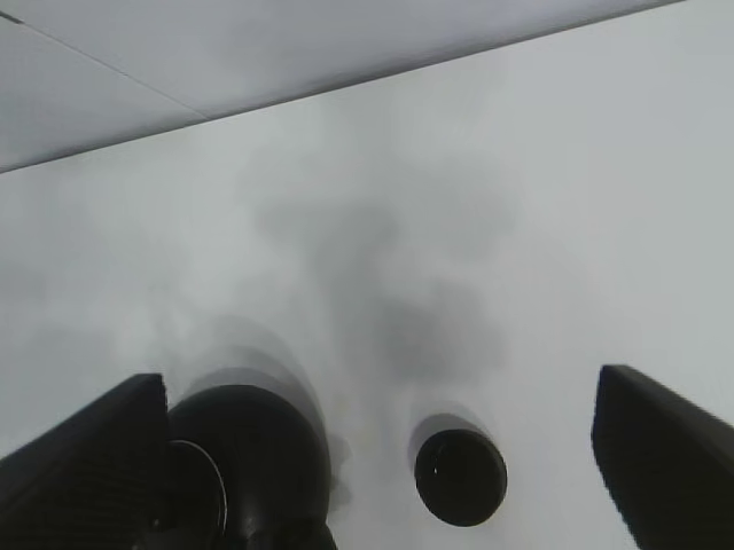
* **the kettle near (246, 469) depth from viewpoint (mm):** 318
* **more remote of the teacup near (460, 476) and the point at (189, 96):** point at (189, 96)
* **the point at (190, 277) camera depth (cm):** 46
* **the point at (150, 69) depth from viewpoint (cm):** 43
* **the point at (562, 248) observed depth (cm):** 35
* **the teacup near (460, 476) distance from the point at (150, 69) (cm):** 35
